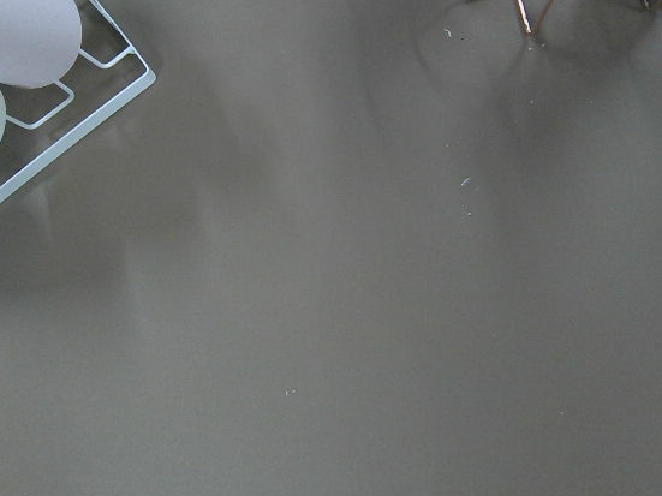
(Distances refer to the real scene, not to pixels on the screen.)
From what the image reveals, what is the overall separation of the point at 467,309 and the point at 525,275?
4.5 cm

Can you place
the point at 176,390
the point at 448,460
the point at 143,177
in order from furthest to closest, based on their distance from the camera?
the point at 143,177
the point at 176,390
the point at 448,460

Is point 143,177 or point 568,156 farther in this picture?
point 143,177

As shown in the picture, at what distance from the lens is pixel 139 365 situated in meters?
0.397

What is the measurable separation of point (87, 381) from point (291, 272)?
0.164 m

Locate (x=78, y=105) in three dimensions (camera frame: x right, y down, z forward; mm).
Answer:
(-194, -110, 429)

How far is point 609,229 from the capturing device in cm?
37.8

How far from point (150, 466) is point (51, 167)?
232 millimetres

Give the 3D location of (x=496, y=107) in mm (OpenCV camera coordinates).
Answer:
(119, -101, 398)

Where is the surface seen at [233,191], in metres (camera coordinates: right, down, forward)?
(-0.071, -0.041, 0.408)

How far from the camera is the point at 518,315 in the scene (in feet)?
1.233

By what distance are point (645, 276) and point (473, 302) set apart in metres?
0.115

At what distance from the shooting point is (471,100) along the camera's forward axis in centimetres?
40.0

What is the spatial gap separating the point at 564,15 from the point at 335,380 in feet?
1.016

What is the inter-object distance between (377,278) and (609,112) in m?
0.201

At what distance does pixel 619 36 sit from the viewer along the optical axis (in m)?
0.396

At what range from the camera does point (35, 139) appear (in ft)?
1.406

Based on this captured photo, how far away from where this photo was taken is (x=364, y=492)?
369mm

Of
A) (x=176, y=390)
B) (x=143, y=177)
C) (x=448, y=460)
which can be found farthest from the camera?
(x=143, y=177)

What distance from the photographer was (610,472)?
35.6cm

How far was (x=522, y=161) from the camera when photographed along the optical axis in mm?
390

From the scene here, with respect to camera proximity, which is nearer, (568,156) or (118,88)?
(568,156)

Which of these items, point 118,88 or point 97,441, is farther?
point 118,88
